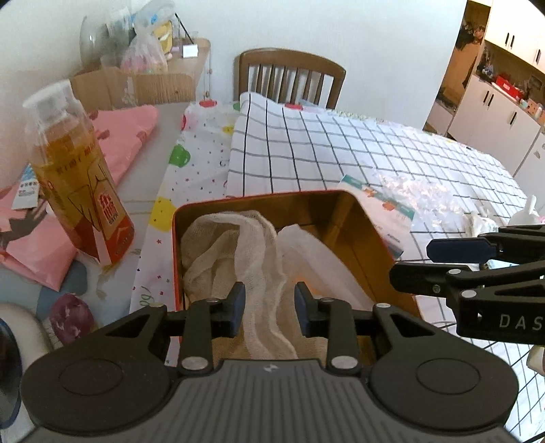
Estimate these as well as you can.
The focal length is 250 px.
The camera sees point [231, 224] at a depth of 22 centimetres.
The distance from the camera to point [141, 287] is 22 centimetres.
Point [411, 413] has a depth from the camera of 4 centimetres.
The distance between the lens and point [133, 57] is 42 centimetres.
